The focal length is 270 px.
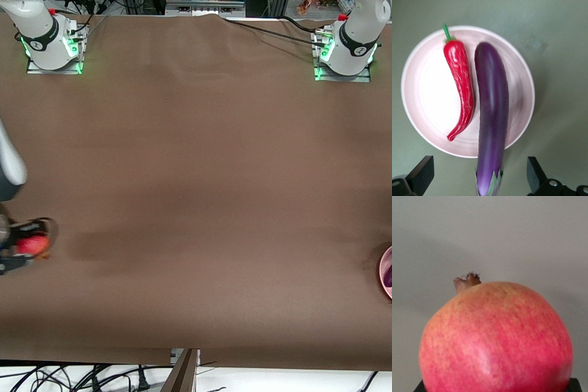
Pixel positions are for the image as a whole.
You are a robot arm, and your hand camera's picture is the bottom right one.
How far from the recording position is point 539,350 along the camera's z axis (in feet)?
0.398

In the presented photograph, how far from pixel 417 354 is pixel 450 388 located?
204 mm

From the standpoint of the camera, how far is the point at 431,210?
0.858 feet

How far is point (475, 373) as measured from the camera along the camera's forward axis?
11.6 centimetres

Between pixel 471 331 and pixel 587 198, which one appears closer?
pixel 471 331

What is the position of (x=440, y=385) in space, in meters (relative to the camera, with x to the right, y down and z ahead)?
(-0.021, 0.040, 0.122)

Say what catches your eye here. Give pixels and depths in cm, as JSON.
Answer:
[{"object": "pomegranate", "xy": [496, 355], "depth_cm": 11.7}]

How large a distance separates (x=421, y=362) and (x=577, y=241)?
17.8 centimetres

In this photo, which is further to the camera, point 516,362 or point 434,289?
point 434,289

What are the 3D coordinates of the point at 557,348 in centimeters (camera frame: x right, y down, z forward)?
(3.3, 2.6, 12.7)

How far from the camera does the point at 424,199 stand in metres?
0.260

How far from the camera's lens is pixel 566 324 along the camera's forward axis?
0.267 metres

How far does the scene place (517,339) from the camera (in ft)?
0.395

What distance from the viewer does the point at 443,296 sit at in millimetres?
284

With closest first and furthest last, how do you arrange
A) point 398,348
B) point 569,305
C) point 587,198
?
point 587,198 < point 569,305 < point 398,348

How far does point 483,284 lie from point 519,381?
5.3 cm

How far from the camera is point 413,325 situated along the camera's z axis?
301 millimetres

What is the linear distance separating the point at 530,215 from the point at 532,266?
0.156 feet
